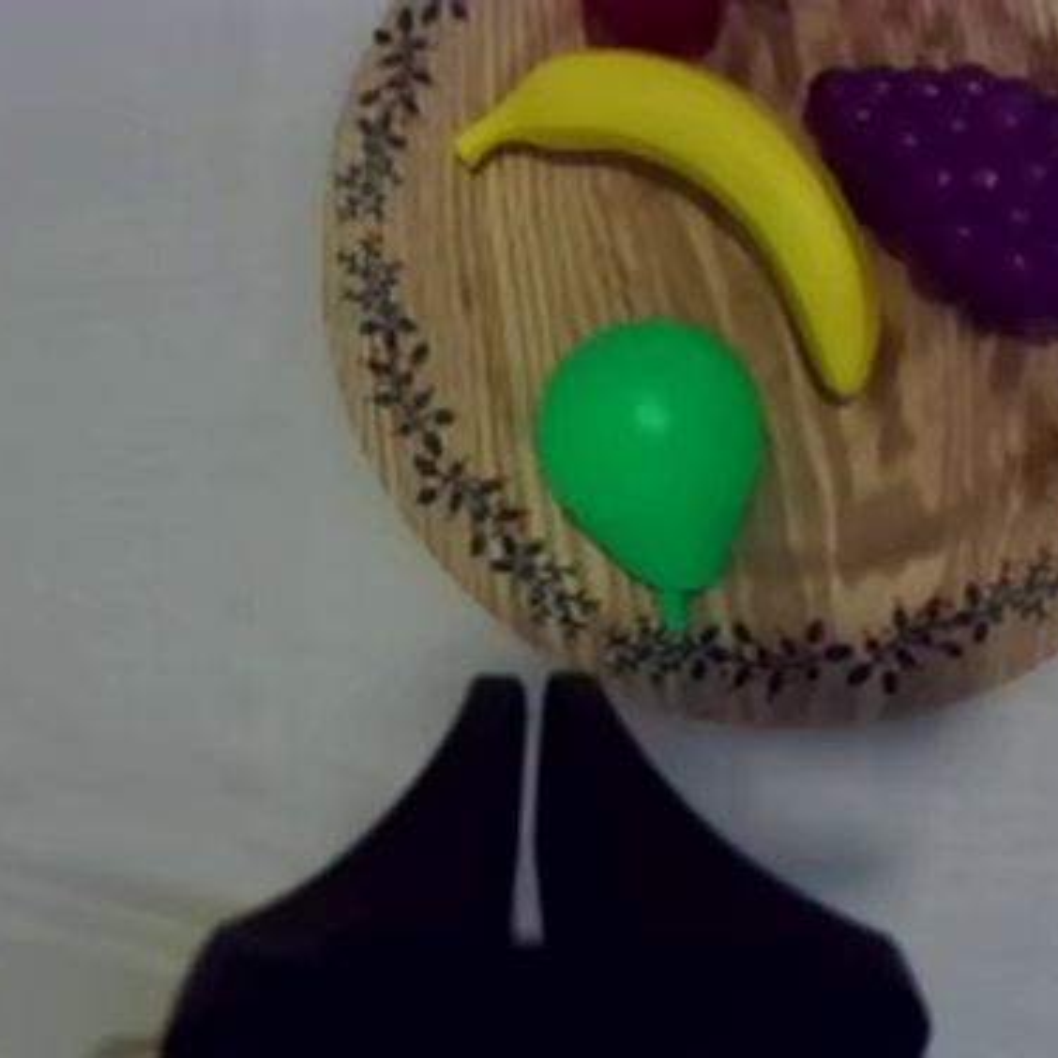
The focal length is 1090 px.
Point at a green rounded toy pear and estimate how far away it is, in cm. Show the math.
Pixel: (648, 434)
Opposite edges: (576, 347), (736, 532)
Span in pixels = sqrt((736 - 576)^2 + (532 - 347)^2) = 245 px
Real span: about 7.4 cm
Depth = focal length * real span / span in pixels = 1090 * 7.4 / 245 = 32.9 cm
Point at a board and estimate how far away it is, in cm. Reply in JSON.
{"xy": [974, 496], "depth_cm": 33.6}
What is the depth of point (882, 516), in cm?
34.7
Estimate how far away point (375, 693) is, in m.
0.404
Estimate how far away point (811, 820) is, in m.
0.366
